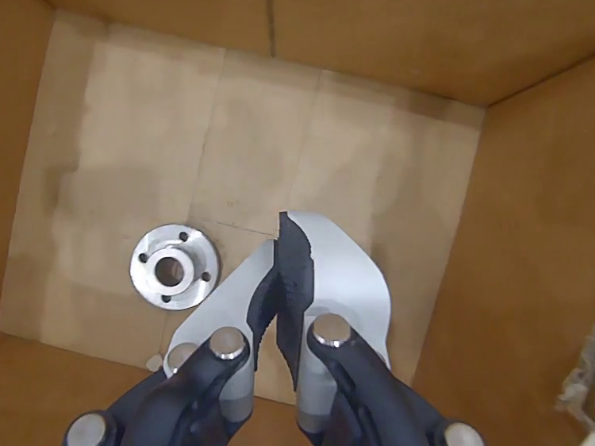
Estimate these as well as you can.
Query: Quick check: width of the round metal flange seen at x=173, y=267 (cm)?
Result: 5.7
